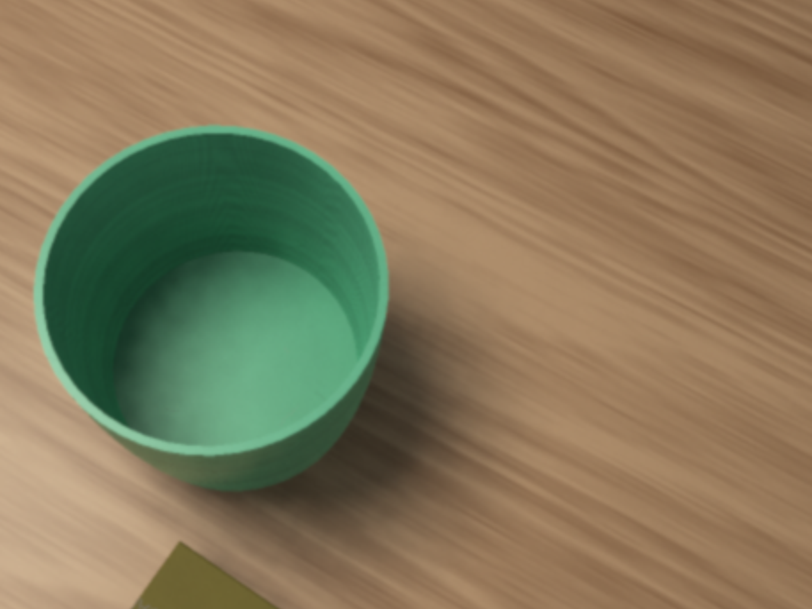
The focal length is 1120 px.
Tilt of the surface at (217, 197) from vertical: 4 degrees
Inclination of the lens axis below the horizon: 69 degrees
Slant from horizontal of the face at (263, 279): 0 degrees
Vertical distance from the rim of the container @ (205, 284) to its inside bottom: 0.08 m
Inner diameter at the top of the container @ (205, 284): 0.11 m
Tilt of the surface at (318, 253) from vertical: 7 degrees
